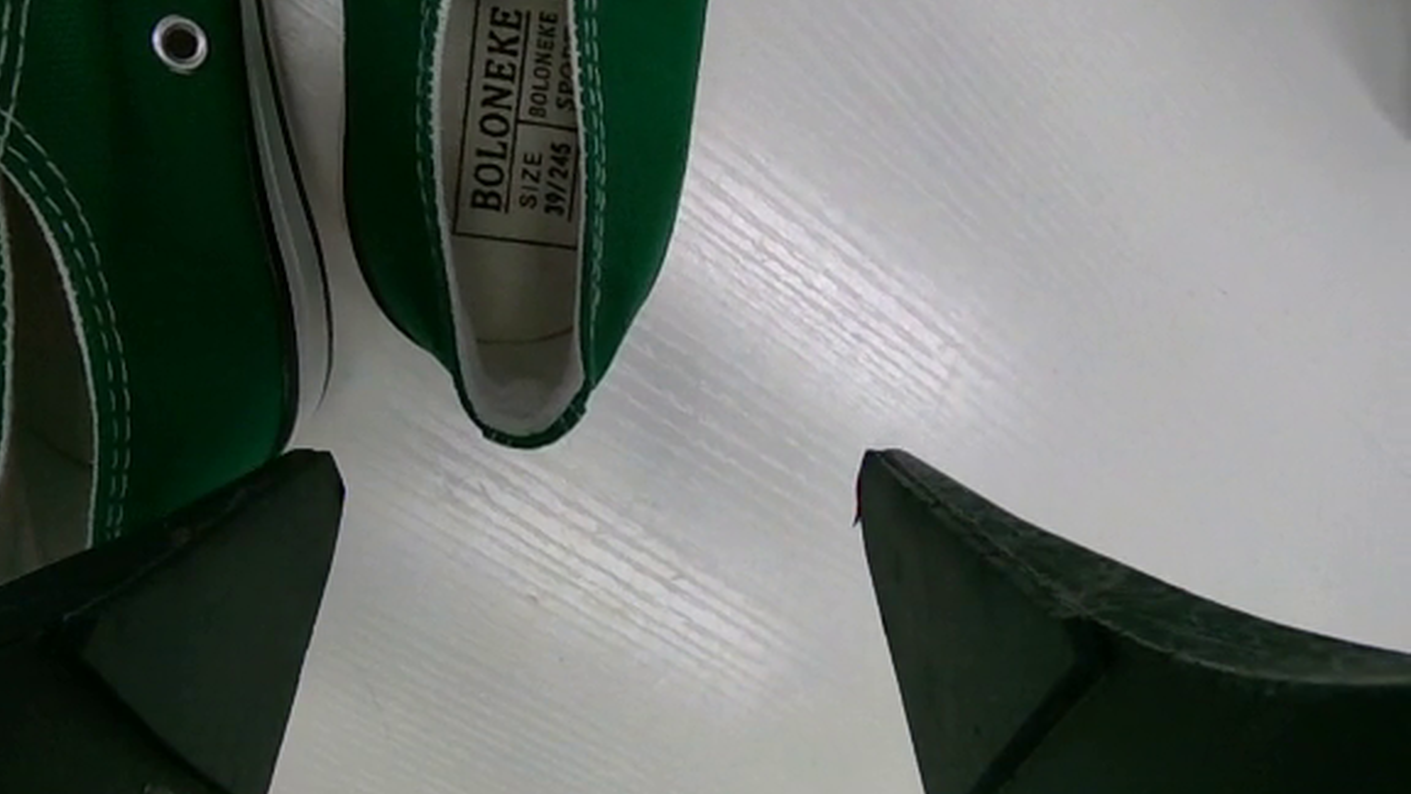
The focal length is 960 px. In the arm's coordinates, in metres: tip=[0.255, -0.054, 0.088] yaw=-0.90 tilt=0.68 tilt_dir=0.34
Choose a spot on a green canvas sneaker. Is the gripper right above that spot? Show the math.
Green canvas sneaker: at (64, 106)
Where the gripper would land: (522, 352)
Gap right in the picture: about -0.071 m
Gap up in the picture: about 0.055 m
Picture right, in the arm's axes = (cos(yaw), sin(yaw)) = (cos(-0.90), sin(-0.90)) = (0.622, -0.783)
Picture up, in the arm's axes = (-sin(yaw), cos(yaw)) = (0.783, 0.622)
Move = gap right * picture right + gap up * picture up = -0.071 * (0.622, -0.783) + 0.055 * (0.783, 0.622) = (-0.001, 0.090) m
Target = tip + move = (0.255, -0.054) + (-0.001, 0.090) = (0.254, 0.036) m
Length of the move = sqrt((-0.001)^2 + 0.090^2) = 0.090 m
Lined up (within 0.02 m)? 0.090 >= 0.02, so no
